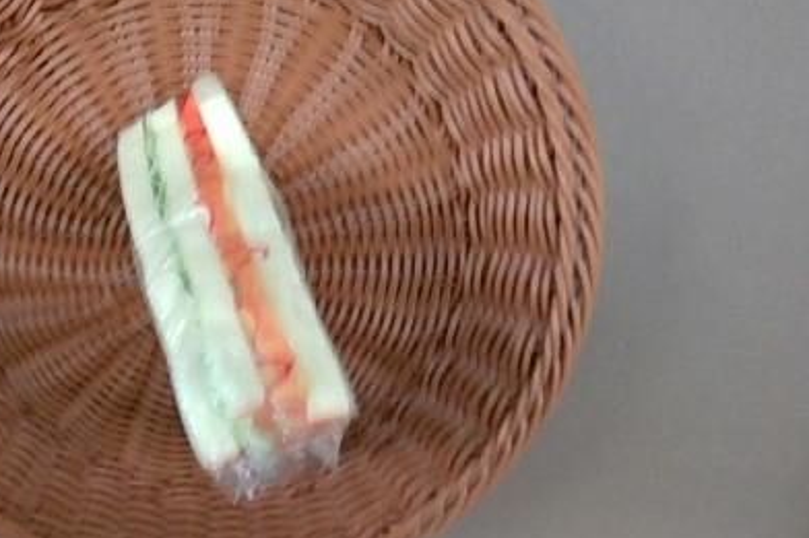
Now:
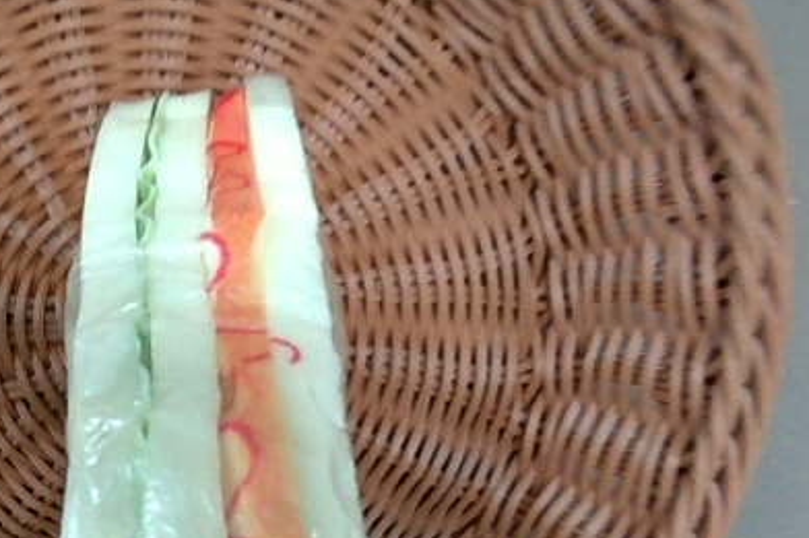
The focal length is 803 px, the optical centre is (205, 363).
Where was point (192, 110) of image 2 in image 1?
[167, 118]
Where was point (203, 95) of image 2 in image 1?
[170, 103]
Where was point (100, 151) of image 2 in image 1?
[123, 165]
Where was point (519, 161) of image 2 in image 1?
[392, 53]
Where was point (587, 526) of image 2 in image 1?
[520, 272]
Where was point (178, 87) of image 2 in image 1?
[155, 101]
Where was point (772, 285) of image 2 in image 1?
[565, 80]
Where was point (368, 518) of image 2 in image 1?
[385, 322]
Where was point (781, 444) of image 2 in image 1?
[665, 161]
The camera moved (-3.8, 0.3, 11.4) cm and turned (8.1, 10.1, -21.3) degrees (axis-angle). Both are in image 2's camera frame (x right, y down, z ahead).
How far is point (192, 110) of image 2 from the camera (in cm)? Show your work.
Match in image 1: (167, 118)
Lens distortion: small
With the camera's turn undone = (167, 118) rotated by (-8.1, -10.1, 21.3) degrees = (100, 210)
Disparity in y = 210 - 110 = 100 px
Pixels from centre = 210 - 363 = -153 px
Depth = (focal length * move down - pixels from centre * move ahead) / disparity = (803 * 0.3 - (-153) * 11.4) / 100 = (240.9 - (-1744.2)) / 100 = 1985.1 / 100 = 19.9 cm
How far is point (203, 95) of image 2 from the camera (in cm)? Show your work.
Match in image 1: (170, 103)
Lens distortion: small
With the camera's turn undone = (170, 103) rotated by (-8.1, -10.1, 21.3) degrees = (108, 198)
Disparity in y = 198 - 95 = 103 px
Pixels from centre = 198 - 363 = -165 px
Depth = (focal length * move down - pixels from centre * move ahead) / disparity = (803 * 0.3 - (-165) * 11.4) / 103 = (240.9 - (-1881)) / 103 = 2121.9 / 103 = 20.6 cm
